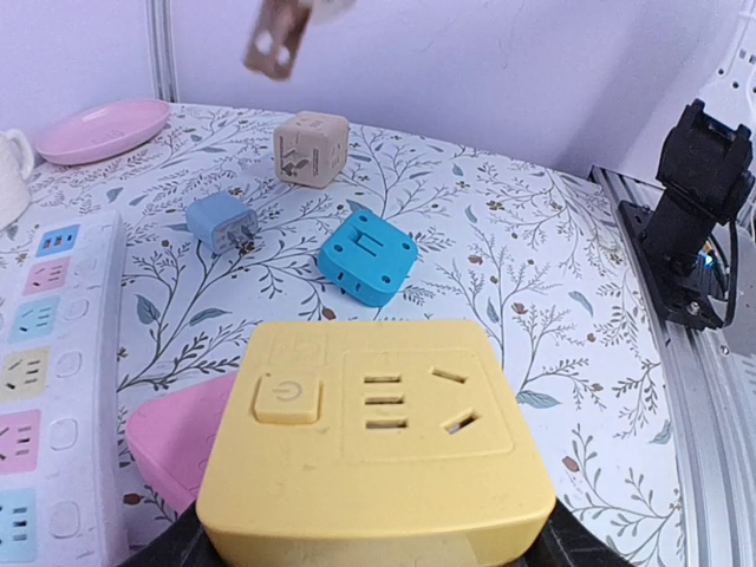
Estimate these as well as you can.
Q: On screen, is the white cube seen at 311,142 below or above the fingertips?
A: Above
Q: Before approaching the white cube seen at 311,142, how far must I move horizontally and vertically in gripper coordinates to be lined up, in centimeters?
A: 5.7 to the left, 4.9 up
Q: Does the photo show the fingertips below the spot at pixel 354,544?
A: No
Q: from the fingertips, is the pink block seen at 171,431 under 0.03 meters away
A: No
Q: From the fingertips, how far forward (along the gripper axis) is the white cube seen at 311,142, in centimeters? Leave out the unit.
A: 29.6
